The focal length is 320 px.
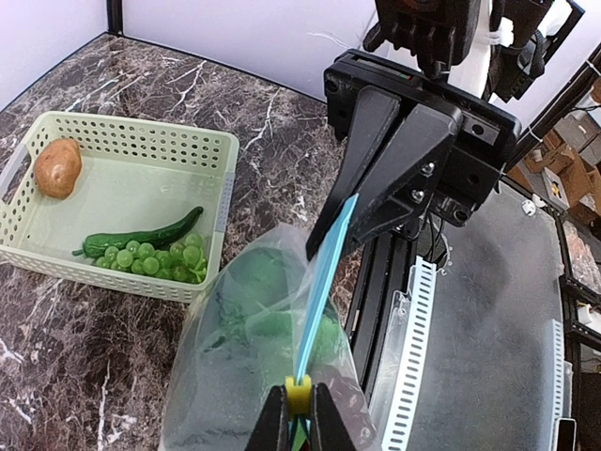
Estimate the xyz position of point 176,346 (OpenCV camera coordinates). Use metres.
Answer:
(-0.130, 0.133, 0.327)

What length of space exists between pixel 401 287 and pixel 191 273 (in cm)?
28.9

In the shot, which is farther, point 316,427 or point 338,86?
point 338,86

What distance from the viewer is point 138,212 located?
1.286ft

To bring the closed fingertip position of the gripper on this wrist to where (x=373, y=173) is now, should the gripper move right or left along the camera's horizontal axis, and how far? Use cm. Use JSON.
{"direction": "right", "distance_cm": 2.9}

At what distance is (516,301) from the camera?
0.49 m

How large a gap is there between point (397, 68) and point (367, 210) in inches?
3.08

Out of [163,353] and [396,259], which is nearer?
[163,353]

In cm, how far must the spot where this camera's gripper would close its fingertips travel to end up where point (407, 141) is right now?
10.3

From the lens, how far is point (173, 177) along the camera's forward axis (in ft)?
1.42

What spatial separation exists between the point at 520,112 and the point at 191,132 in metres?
0.63

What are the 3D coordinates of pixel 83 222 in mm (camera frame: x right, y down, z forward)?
(-274, -6, 361)

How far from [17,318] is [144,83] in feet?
1.50

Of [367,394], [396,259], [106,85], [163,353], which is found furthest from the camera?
[106,85]

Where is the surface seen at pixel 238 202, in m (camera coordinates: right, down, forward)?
(-0.075, -0.034, 0.443)

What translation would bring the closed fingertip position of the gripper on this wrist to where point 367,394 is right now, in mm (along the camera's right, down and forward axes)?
(89, 150, 257)

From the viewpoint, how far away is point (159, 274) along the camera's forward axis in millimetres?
316

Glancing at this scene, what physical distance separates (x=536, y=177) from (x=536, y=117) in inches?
95.22

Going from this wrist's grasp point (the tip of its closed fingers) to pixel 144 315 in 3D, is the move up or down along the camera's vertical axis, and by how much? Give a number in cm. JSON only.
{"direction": "down", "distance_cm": 4.7}

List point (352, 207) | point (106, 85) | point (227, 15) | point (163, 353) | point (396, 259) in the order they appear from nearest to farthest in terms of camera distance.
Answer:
point (352, 207)
point (163, 353)
point (396, 259)
point (106, 85)
point (227, 15)

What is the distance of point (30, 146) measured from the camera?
317 mm

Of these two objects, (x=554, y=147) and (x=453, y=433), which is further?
(x=554, y=147)

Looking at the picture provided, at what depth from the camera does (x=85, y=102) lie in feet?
1.53

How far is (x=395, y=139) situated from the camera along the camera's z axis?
12.3 centimetres

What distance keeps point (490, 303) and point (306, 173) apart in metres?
0.38

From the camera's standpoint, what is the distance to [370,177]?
123mm

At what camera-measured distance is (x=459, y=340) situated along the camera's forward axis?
0.42 m
